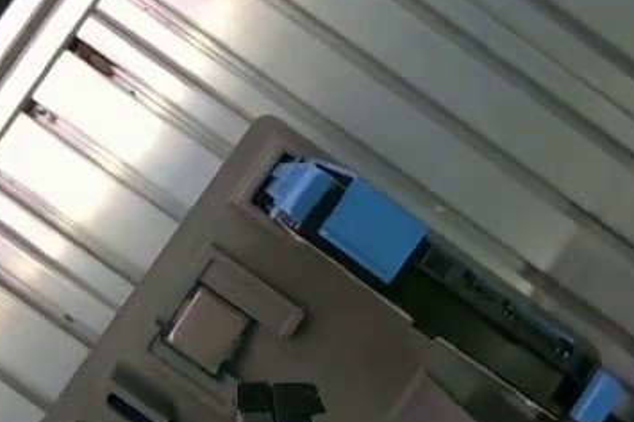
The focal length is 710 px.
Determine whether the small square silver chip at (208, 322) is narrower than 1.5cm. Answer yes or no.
No
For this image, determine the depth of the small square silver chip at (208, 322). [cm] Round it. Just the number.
35
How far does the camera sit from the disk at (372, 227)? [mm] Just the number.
209
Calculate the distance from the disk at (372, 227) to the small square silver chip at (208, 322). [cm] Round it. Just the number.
16
